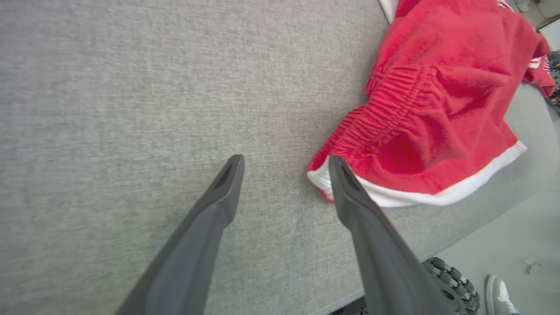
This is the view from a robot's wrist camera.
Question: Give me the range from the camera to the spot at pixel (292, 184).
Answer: 12.4 cm

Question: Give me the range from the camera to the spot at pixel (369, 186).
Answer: 13.7 cm

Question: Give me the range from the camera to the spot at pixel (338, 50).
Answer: 15.9 cm

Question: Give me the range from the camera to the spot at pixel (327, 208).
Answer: 13.3 cm

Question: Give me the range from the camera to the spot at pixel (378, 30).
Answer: 18.5 cm

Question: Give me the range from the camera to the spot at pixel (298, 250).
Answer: 12.2 cm

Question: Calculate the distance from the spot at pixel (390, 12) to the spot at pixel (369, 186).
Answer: 17.2 cm

